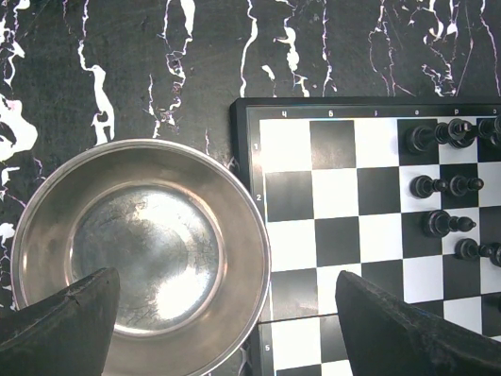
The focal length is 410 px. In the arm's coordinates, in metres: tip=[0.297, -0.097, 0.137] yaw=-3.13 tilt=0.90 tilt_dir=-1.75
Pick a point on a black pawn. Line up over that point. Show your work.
Black pawn: pixel (424, 186)
Where the gripper would land: (188, 258)
Gap right in the picture ≈ 0.158 m
Gap up in the picture ≈ 0.048 m
Picture right, in the arm's axes = (cos(yaw), sin(yaw)) = (cos(-3.13), sin(-3.13)) = (-1.000, -0.012)
Picture up, in the arm's axes = (-sin(yaw), cos(yaw)) = (0.012, -1.000)
Move = gap right · picture right + gap up · picture up = 0.158 · (-1.000, -0.012) + 0.048 · (0.012, -1.000) = (-0.157, -0.050) m
Goal = tip + move = (0.297, -0.097) + (-0.157, -0.050) = (0.140, -0.147) m
Distance to move = √((-0.157)² + (-0.050)²) = 0.165 m
Lined up already (within 0.02 m)? 0.165 ≥ 0.02, so no
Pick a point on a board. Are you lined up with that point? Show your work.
Board: pixel (329, 167)
Where the gripper would land: (188, 258)
Gap right in the picture ≈ 0.090 m
Gap up in the picture ≈ 0.059 m
Picture right, in the arm's axes = (cos(yaw), sin(yaw)) = (cos(-3.13), sin(-3.13)) = (-1.000, -0.012)
Picture up, in the arm's axes = (-sin(yaw), cos(yaw)) = (0.012, -1.000)
Move = gap right · picture right + gap up · picture up = 0.090 · (-1.000, -0.012) + 0.059 · (0.012, -1.000) = (-0.089, -0.060) m
Goal = tip + move = (0.297, -0.097) + (-0.089, -0.060) = (0.208, -0.157) m
Distance to move = √((-0.089)² + (-0.060)²) = 0.107 m
Lined up (within 0.02 m)? 0.107 ≥ 0.02, so no
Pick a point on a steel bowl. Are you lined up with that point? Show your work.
Steel bowl: pixel (141, 210)
Where the gripper would land: (188, 258)
Gap right in the picture ≈ -0.030 m
Gap up in the picture ≈ 0.030 m
Picture right, in the arm's axes = (cos(yaw), sin(yaw)) = (cos(-3.13), sin(-3.13)) = (-1.000, -0.012)
Picture up, in the arm's axes = (-sin(yaw), cos(yaw)) = (0.012, -1.000)
Move = gap right · picture right + gap up · picture up = -0.030 · (-1.000, -0.012) + 0.030 · (0.012, -1.000) = (0.030, -0.030) m
Goal = tip + move = (0.297, -0.097) + (0.030, -0.030) = (0.327, -0.127) m
Distance to move = √(0.030² + (-0.030)²) = 0.042 m
Lined up (within 0.02 m)? 0.042 ≥ 0.02, so no
